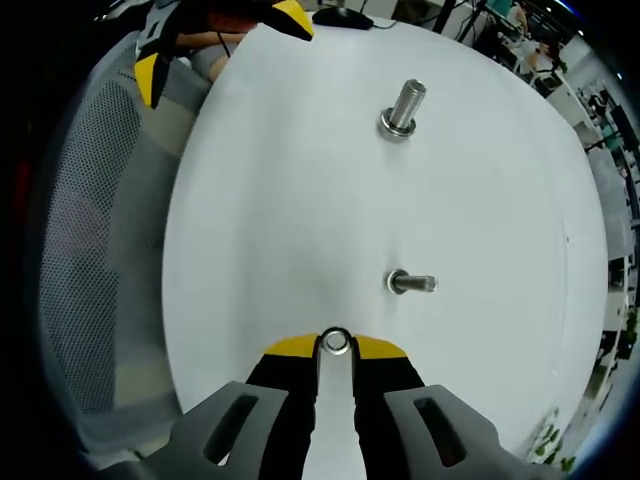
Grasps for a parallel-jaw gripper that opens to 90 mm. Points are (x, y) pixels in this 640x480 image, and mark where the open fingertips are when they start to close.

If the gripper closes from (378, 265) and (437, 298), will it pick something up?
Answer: Yes

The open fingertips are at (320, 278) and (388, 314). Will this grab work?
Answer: No

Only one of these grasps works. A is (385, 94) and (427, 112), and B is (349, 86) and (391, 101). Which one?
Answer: A

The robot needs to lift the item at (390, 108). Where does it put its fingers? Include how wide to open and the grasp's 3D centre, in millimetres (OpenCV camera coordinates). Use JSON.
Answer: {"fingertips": [[384, 98], [425, 119]], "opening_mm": 40, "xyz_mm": [69, -120, 150]}

